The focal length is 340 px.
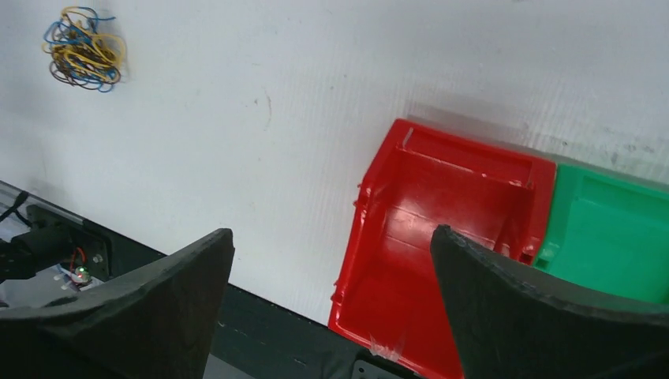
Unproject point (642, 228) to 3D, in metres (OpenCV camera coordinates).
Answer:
(0.225, 0.026, 0.247)

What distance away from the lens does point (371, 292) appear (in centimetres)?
31.2

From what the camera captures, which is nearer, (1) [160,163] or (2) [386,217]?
(2) [386,217]

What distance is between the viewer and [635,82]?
231 millimetres

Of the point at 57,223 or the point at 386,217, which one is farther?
the point at 57,223

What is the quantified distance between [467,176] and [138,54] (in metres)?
0.39

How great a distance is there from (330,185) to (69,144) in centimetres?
41.7

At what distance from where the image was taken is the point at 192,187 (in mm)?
418

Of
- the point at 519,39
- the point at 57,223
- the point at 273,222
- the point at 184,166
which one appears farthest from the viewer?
the point at 57,223

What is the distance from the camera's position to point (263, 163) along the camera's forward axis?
1.206ft

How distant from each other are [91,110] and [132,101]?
85 millimetres

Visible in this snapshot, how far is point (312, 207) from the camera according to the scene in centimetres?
35.8

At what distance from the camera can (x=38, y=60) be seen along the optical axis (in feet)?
1.55

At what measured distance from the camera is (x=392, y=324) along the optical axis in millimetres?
290

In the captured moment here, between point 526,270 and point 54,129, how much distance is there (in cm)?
63.0

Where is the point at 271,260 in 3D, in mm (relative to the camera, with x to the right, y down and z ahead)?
(-74, 80, 399)

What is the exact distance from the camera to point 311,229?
366 millimetres

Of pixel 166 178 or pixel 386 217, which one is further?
pixel 166 178

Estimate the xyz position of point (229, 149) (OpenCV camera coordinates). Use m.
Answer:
(-0.119, -0.048, 0.381)

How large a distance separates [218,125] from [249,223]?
0.12 m

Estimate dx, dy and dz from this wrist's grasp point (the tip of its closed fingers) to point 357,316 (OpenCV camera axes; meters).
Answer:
(0.020, 0.087, 0.139)

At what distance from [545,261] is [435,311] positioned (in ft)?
0.41

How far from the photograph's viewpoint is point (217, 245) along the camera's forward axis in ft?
0.42

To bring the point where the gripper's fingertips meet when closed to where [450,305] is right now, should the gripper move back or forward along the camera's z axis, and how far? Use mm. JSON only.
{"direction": "back", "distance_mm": 22}

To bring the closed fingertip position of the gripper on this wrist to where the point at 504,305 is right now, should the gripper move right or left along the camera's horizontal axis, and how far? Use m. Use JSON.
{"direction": "right", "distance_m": 0.045}

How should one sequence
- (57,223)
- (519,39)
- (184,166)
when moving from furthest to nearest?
1. (57,223)
2. (184,166)
3. (519,39)

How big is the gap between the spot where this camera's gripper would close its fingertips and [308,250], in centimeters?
23.2
